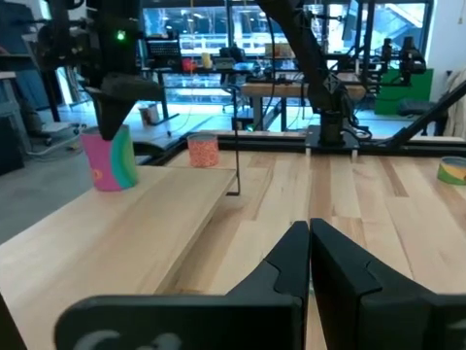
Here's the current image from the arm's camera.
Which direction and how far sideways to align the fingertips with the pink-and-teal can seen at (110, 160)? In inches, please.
9.6 in left
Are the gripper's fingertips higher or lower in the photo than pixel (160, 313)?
higher
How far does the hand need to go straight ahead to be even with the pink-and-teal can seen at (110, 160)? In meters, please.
0.320 m
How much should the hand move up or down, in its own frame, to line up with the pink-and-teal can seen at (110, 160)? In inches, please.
2.8 in down
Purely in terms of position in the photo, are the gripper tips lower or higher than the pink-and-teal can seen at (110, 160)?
lower
